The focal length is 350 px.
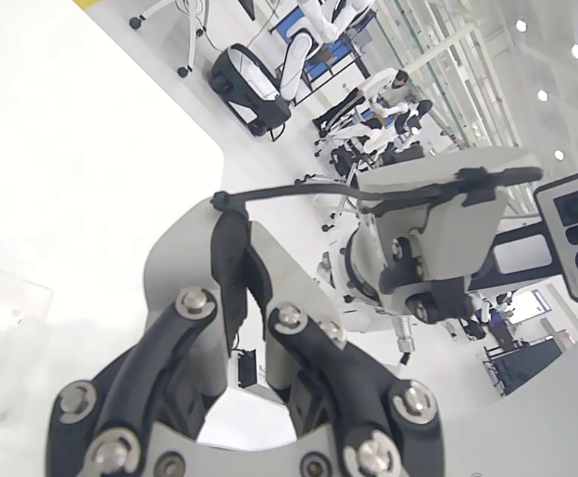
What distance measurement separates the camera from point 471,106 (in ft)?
18.516

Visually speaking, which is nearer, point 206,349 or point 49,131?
point 206,349

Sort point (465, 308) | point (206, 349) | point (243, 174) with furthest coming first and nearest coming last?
point (243, 174)
point (465, 308)
point (206, 349)

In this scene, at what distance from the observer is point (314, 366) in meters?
0.080

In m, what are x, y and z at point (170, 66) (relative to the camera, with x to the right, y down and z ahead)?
(-0.802, -1.184, 2.248)

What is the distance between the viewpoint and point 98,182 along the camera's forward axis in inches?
14.76

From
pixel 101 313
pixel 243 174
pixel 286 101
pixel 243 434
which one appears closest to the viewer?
pixel 101 313

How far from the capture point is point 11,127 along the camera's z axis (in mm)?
307

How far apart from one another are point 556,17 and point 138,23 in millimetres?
5128

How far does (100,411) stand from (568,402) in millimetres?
412

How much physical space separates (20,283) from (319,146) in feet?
13.534

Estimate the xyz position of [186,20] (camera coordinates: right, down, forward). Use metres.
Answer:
(-0.889, -1.922, 2.874)

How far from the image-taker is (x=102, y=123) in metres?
0.427

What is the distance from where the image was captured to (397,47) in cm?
549.5

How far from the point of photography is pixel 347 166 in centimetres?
389.3

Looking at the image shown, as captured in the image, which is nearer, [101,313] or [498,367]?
[101,313]

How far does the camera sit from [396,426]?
0.072 meters

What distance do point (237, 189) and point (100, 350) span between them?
195.8 centimetres

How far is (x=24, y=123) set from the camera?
0.322 m

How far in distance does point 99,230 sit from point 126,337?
117 millimetres

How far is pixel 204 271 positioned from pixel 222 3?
15.760 feet

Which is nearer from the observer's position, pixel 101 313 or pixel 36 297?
pixel 36 297

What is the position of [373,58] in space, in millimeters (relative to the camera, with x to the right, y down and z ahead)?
(1313, -2817, 5501)
